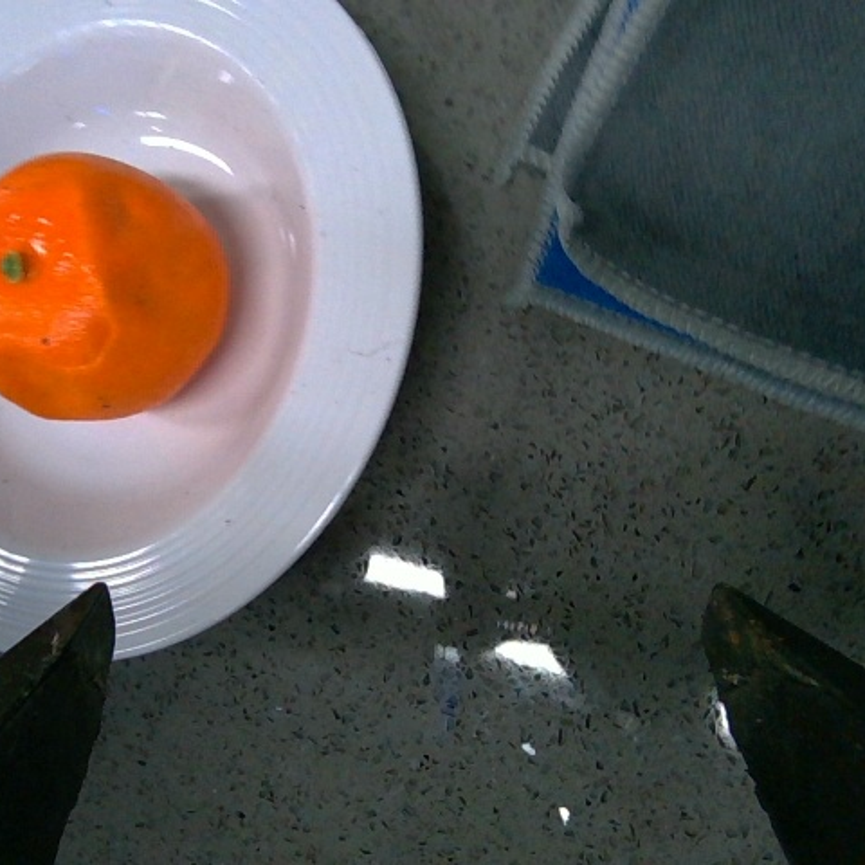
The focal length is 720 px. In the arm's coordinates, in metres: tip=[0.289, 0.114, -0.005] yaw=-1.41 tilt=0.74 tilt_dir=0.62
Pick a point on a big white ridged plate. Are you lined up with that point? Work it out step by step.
Big white ridged plate: at (254, 103)
Where the gripper would land, going straight down: (502, 568)
Offset right in the picture ≈ -0.063 m
Offset up in the picture ≈ 0.132 m
Picture right, in the arm's axes = (cos(yaw), sin(yaw)) = (cos(-1.41), sin(-1.41)) = (0.160, -0.987)
Picture up, in the arm's axes = (-sin(yaw), cos(yaw)) = (0.987, 0.160)
Move = offset right × picture right + offset up × picture up = -0.063 × (0.160, -0.987) + 0.132 × (0.987, 0.160) = (0.120, 0.083) m
New position = tip + move = (0.289, 0.114) + (0.120, 0.083) = (0.409, 0.197) m
Distance to move = √(0.120² + 0.083²) = 0.146 m
Lined up (within 0.02 m)? 0.146 ≥ 0.02, so no
